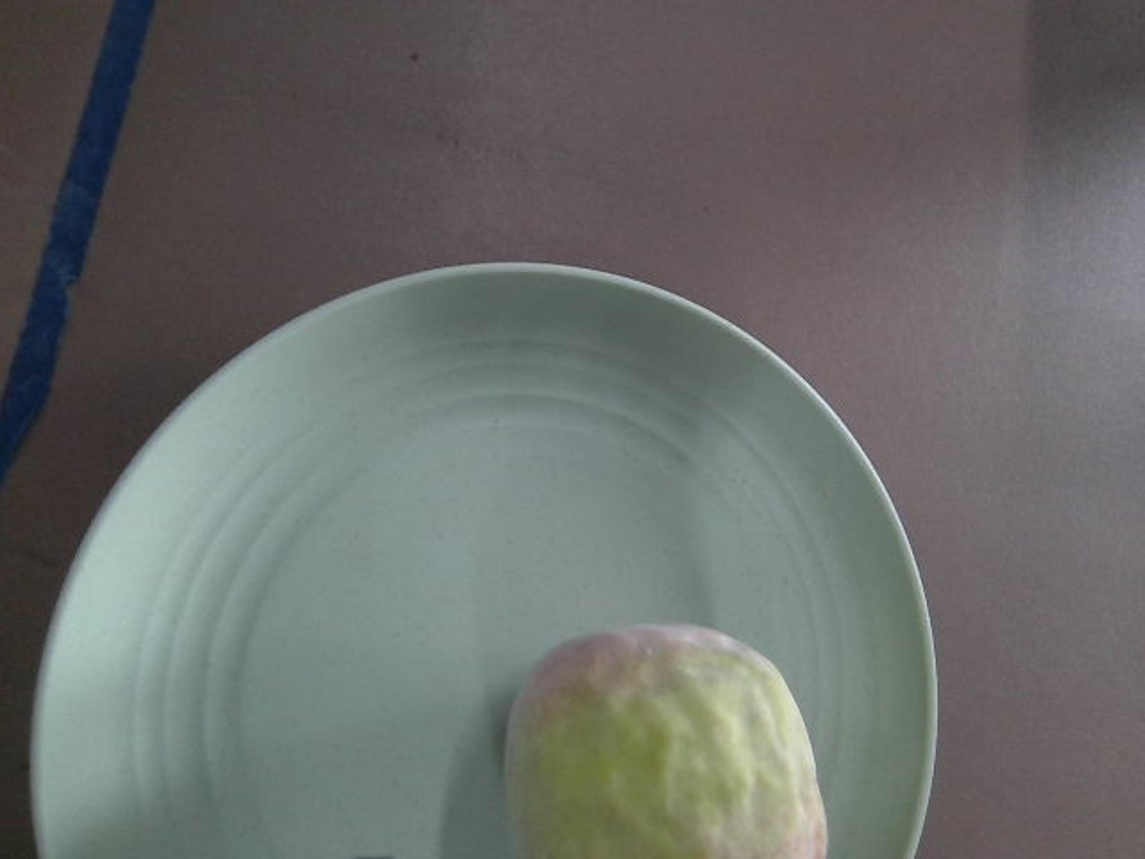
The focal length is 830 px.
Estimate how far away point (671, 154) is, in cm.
26.7
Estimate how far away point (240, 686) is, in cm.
21.0
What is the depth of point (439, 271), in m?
0.211
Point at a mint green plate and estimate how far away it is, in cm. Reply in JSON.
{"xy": [471, 466], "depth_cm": 23.2}
